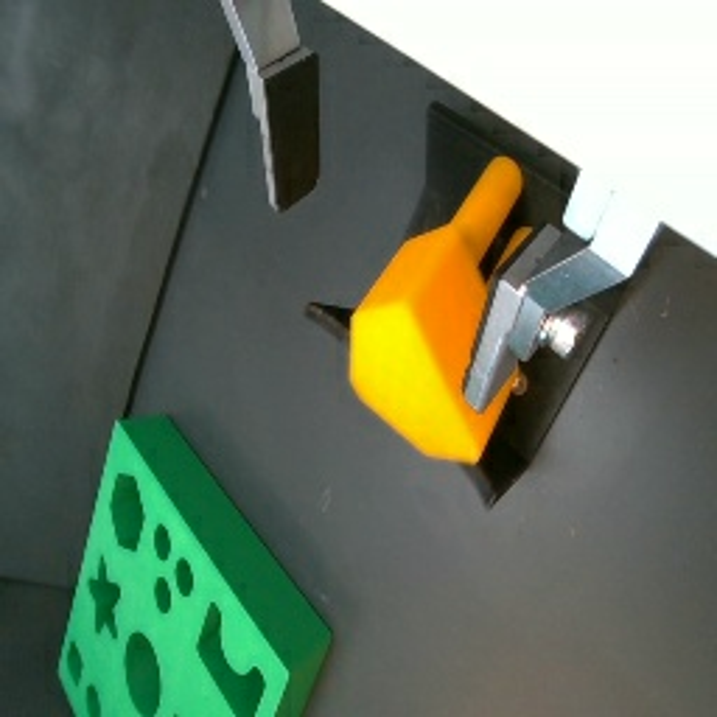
depth of the surface at (379, 544) (centimeters): 29.7
farther from viewpoint the surface at (427, 592) vs the surface at (637, 466): surface at (427, 592)
depth reading for the surface at (665, 247) (centimeters): 21.1
range to the surface at (200, 71) (centimeters): 36.4
depth reading for the surface at (329, 371) (centimeters): 31.9
the surface at (712, 275) observed depth (centimeters): 20.1
